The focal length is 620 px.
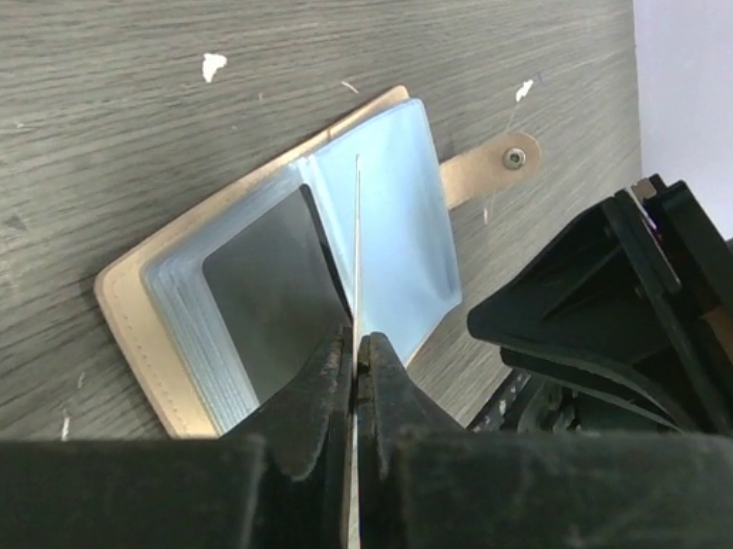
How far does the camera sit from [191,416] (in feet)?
0.54

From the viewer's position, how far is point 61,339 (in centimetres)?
14.4

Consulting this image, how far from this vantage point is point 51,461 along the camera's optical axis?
0.03m

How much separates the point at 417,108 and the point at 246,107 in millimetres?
82

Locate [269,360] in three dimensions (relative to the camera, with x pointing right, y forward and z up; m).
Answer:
(-0.029, 0.182, -0.025)

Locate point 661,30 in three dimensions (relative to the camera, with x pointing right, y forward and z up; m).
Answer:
(0.273, 0.565, 0.226)

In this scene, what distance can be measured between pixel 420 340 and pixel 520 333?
0.147 feet

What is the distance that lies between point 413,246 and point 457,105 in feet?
0.29

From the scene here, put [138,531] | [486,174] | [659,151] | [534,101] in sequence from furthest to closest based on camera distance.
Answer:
[659,151] > [534,101] > [486,174] > [138,531]

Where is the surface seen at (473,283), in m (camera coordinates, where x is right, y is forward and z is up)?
(0.054, 0.315, -0.005)

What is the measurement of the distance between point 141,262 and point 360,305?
89 millimetres

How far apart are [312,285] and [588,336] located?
100 millimetres

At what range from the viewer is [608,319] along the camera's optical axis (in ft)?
0.71

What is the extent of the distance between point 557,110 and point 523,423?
20.4 centimetres

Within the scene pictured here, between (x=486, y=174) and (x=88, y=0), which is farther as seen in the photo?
(x=486, y=174)

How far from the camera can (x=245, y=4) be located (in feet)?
0.61

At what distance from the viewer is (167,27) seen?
16.3 centimetres

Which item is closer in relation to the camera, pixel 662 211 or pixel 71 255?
pixel 71 255

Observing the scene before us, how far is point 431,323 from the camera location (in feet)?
0.88

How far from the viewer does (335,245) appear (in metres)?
0.20

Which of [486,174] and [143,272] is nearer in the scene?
[143,272]

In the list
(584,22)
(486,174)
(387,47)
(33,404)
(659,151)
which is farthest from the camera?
(659,151)

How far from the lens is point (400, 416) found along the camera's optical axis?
91mm
